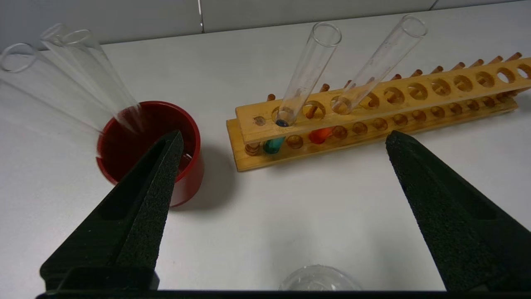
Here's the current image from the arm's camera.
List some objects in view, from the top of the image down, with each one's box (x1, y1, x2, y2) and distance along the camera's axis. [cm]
glass test tube: [310, 15, 427, 143]; 17.0 cm
wooden test tube rack: [227, 53, 531, 172]; 27.4 cm
glass test tube: [0, 81, 100, 155]; 31.8 cm
red cup: [96, 101, 204, 207]; 23.5 cm
clear glass container: [279, 265, 361, 291]; 27.3 cm

